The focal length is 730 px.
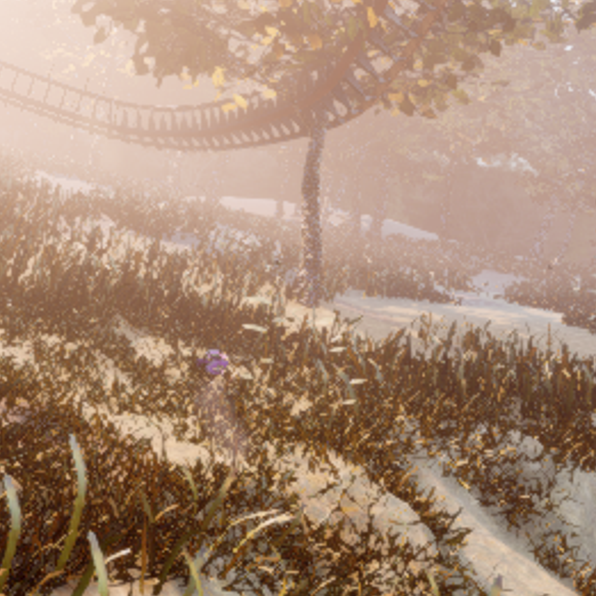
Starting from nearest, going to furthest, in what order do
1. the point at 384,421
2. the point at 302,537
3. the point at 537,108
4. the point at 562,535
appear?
the point at 302,537 → the point at 562,535 → the point at 384,421 → the point at 537,108

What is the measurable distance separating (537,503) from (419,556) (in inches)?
153

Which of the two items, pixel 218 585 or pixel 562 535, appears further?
pixel 562 535

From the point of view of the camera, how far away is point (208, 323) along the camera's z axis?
17.6 metres

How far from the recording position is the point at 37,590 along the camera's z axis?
5.26 meters

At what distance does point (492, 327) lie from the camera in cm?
3016

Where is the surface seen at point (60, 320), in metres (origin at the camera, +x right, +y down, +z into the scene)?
(-4.44, 0.42, 12.91)

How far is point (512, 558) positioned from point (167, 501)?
16.7 ft

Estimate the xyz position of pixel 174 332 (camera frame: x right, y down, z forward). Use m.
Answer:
(-2.88, 0.75, 16.19)

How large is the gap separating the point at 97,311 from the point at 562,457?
28.3 ft

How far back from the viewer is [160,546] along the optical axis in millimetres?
6365

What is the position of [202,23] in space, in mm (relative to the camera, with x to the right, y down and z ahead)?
(-3031, -8324, 21587)

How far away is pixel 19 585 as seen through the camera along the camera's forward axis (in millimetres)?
4753

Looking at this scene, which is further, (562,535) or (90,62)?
(90,62)

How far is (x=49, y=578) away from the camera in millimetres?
5425

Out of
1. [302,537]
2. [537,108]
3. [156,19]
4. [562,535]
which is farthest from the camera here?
[537,108]

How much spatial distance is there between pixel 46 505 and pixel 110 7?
19.1 m

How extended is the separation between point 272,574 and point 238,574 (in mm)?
335

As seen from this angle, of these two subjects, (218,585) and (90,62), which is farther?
(90,62)

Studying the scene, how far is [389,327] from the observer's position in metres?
26.4

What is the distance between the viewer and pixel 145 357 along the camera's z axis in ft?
42.4

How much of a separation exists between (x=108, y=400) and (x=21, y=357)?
1.91m

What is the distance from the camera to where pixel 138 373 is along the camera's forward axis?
12.6 meters
